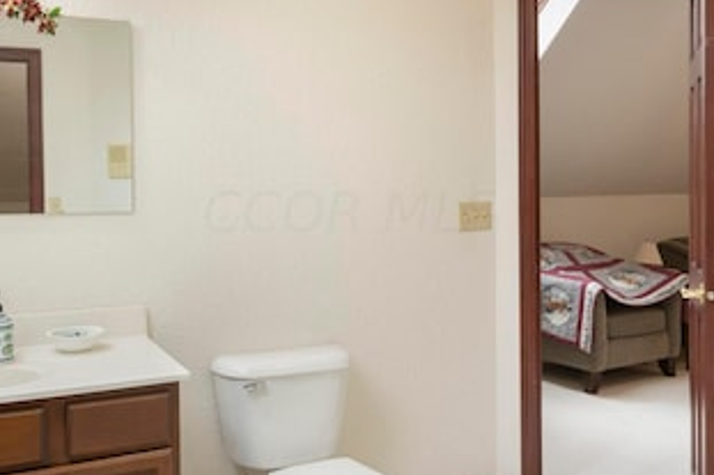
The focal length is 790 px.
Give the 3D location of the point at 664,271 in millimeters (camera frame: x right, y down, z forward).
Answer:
(2055, 226, 5333)

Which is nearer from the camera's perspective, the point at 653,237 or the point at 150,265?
the point at 150,265

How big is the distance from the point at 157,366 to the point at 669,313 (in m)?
3.98

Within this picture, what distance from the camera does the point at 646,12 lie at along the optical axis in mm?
5007

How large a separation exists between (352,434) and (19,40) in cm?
179

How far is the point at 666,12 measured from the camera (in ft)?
16.4

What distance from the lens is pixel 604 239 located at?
693cm

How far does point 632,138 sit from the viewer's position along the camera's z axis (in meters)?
6.20

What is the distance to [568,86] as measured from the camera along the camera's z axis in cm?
554

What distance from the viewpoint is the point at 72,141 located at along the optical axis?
2468 millimetres

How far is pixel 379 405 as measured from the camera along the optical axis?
306 cm

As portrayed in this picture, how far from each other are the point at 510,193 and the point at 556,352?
2.29 m

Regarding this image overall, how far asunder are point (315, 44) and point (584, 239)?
4.59 meters

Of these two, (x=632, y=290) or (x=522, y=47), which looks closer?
(x=522, y=47)

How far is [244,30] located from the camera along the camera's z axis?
8.96ft

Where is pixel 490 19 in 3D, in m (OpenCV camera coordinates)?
(0.54, -0.89, 3.20)

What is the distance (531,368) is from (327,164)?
3.92 ft

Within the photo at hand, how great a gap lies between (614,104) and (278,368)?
13.4 ft

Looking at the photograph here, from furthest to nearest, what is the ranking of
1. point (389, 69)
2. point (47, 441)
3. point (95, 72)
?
point (389, 69) → point (95, 72) → point (47, 441)

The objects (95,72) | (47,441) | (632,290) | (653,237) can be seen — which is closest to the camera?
(47,441)

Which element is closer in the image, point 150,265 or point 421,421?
point 150,265

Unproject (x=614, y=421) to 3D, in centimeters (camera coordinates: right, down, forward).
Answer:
(141, 101, 441)

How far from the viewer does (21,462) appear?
6.40ft
